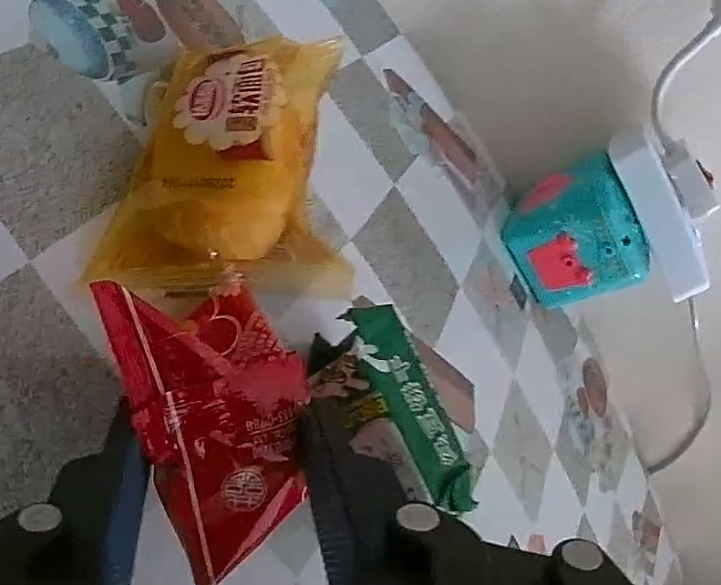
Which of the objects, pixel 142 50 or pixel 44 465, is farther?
pixel 142 50

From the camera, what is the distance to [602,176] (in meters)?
0.333

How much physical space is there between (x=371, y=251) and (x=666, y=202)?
212 millimetres

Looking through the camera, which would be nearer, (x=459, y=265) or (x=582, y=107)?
(x=459, y=265)

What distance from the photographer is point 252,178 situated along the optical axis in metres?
0.148

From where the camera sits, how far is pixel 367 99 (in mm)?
303

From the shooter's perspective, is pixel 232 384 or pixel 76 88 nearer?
pixel 232 384

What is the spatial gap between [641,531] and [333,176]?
45.7cm

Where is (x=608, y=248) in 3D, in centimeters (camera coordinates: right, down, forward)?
(16.2, -2.6, 33.7)

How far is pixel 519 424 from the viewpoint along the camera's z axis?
316 mm

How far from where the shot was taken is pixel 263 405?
0.123 metres

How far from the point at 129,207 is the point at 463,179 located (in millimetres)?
254

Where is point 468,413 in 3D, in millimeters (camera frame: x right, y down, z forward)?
(56, 60, 276)

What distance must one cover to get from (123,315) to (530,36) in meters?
0.352

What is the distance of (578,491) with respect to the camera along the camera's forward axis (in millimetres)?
363

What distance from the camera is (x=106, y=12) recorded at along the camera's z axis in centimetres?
18.2

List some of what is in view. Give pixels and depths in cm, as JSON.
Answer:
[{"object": "green packet", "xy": [416, 419], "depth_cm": 17.3}, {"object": "yellow cake packet", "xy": [233, 164], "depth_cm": 14.7}, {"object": "red snack packet", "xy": [215, 419], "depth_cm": 11.5}]

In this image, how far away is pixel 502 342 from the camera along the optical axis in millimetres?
328
